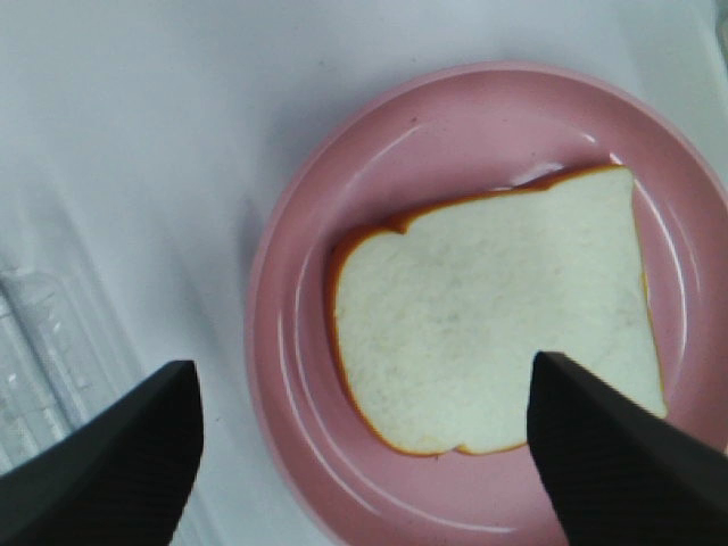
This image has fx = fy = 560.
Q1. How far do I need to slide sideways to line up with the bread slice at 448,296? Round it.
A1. Right by 3cm.

